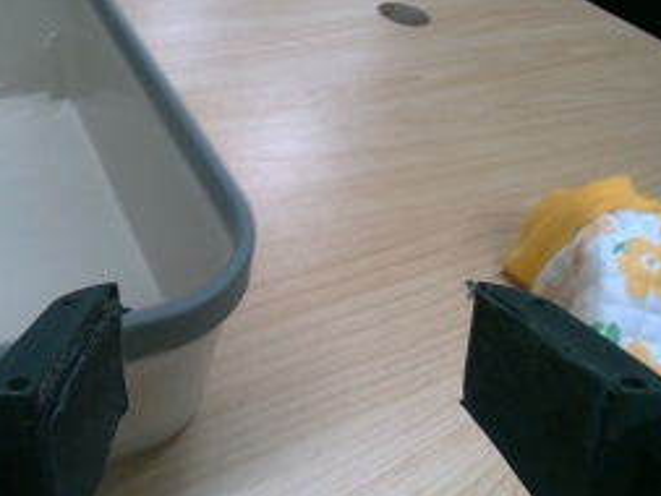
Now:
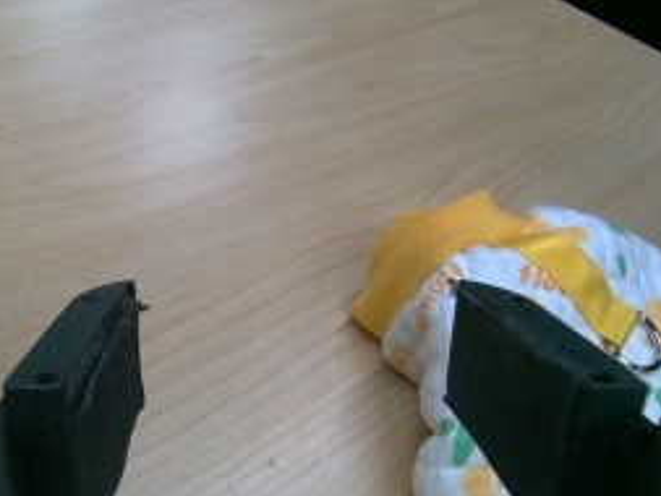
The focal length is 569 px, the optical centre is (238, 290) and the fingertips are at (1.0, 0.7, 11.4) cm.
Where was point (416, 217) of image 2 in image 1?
[567, 192]
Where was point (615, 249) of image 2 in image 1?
out of view
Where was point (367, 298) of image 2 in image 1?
[521, 252]
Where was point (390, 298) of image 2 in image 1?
[545, 248]
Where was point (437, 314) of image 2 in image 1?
[591, 250]
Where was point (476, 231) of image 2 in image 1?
[623, 199]
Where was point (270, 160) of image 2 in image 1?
[431, 153]
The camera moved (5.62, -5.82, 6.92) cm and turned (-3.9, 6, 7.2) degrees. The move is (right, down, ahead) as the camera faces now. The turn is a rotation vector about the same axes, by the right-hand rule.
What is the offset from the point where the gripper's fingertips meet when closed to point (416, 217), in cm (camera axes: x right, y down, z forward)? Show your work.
Match in image 1: (567, 192)
Lens distortion: small
Without the rotation = (567, 192) rotated by (3.9, -6, -7.2) degrees = (480, 122)
Parallax in y = 122 − 217 = -95 px
Pixels from centre = 122 − 290 = -168 px
Depth = (focal length × move down − pixels from centre × move ahead) / parallax = (569 × (-5.82) − (-168) × 6.92) / (-95) = (-3311.58 − (-1162.56)) / (-95) = -2149.02 / (-95) = 22.6 cm
Right of the camera = (x − centre x) × depth / focal length = (416 − 238) × 22.6 / 569 = 7.1 cm
Down from the camera = (y − centre y) × depth / focal length = (217 − 290) × 22.6 / 569 = -2.9 cm
From the fingertips = (right, down, depth) − fingertips = (7.1, -2.9, 22.6) − (1.0, 0.7, 11.4) = (6.1, -3.6, 11.2) cm
Between the fingers? no
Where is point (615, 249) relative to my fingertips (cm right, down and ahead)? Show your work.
Match in image 1: out of view, so can't triangulate
Estimated depth ≈ 20.3 cm
Right of the camera ≈ 13.6 cm
Down from the camera ≈ -1.5 cm
From the fingertips = (right, down, depth) − fingertips = (13.6, -1.5, 20.3) − (1.0, 0.7, 11.4) = (12.6, -2.2, 8.9) cm
Between the fingers? no
